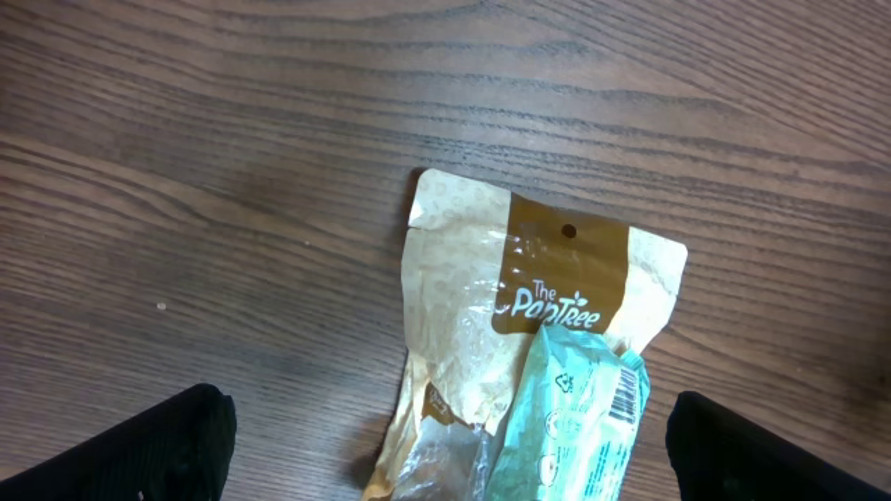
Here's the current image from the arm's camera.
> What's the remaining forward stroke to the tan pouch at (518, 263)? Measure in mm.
107 millimeters
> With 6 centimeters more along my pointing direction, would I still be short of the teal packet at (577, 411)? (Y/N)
Y
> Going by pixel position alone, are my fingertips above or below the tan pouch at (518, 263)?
Below
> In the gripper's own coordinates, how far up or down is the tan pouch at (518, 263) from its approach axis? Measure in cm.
Down: 2 centimeters
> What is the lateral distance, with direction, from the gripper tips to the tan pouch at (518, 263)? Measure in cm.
Right: 3 centimeters
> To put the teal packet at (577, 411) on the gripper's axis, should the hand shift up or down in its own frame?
Down
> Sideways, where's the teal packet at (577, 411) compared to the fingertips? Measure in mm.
Right: 58 millimeters
